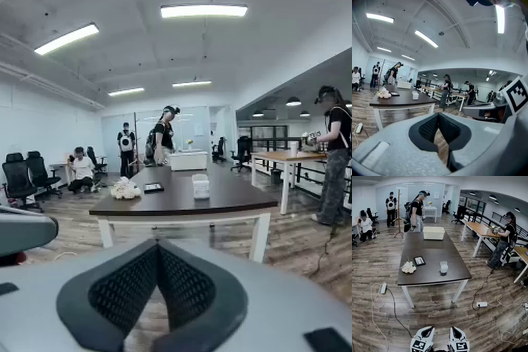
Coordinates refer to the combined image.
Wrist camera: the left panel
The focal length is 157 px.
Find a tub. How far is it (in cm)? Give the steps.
Position in the image: (193, 161)
Edges: (169, 159), (207, 159)
Span in the image = 207 - 169 = 38 px
Real span: about 33.8 cm
Distance from the camera = focal length * real span / span in the image = 157 * 33.8 / 38 = 139.6 cm
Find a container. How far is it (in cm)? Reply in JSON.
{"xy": [201, 185], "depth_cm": 68.2}
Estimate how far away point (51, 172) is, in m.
3.696
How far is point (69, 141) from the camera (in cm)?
456.1
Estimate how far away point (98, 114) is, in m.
6.180
